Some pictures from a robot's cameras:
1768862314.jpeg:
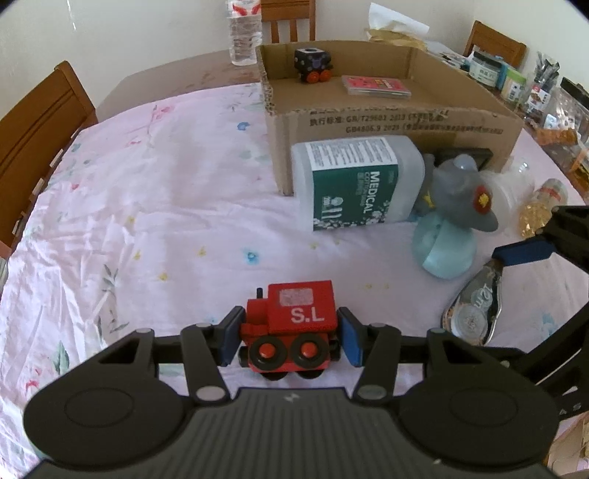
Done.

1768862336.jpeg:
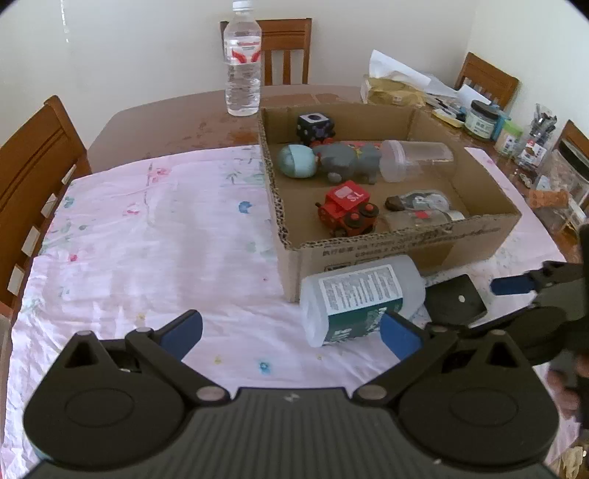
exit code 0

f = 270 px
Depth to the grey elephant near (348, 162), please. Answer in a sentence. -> The camera is 11.1 inches from the grey elephant near (348, 162).
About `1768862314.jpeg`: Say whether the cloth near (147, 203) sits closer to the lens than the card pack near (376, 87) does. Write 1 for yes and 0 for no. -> 1
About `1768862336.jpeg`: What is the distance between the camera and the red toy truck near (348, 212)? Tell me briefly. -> 9.7 inches or so.
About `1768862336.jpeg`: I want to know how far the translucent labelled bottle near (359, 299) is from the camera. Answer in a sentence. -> The translucent labelled bottle near (359, 299) sits about 6.7 inches away.
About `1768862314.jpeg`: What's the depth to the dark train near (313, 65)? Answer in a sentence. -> The dark train near (313, 65) sits about 12.0 inches away.
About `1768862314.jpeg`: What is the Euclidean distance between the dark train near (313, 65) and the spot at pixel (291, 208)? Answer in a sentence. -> I get 9.1 inches.
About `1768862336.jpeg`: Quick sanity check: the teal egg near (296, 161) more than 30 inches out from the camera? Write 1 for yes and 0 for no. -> 0
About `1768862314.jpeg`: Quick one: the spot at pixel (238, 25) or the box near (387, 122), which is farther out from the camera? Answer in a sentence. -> The spot at pixel (238, 25) sits farther back.
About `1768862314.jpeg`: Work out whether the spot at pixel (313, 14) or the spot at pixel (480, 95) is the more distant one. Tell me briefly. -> Farther: the spot at pixel (313, 14)
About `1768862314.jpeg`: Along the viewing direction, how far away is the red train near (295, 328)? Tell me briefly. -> About 5.2 inches from the camera.
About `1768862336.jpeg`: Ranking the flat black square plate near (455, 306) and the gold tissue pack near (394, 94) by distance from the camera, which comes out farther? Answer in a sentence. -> It would be the gold tissue pack.
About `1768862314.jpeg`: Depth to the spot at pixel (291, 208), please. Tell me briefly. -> Approximately 8.4 inches.
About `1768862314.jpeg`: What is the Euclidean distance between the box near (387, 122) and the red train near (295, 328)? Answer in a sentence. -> My estimate is 5.9 inches.
